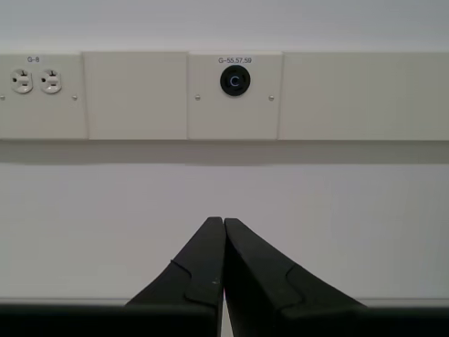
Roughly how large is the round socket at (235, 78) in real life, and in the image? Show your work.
True size ≈ 4.0 cm
Endpoints: (235, 65), (235, 96)
Apparent size = 96 − 65 = 31 px
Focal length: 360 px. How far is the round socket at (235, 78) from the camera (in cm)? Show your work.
Depth = focal length × true size ÷ apparent size = 360 × 4.0 ÷ 31 = 46.5 cm
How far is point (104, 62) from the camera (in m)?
0.461
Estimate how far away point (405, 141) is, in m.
0.521
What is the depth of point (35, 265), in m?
0.595
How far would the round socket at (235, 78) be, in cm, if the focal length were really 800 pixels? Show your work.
Depth = focal length × true size ÷ apparent size = 800 × 4.0 ÷ 31 = 103.2 cm
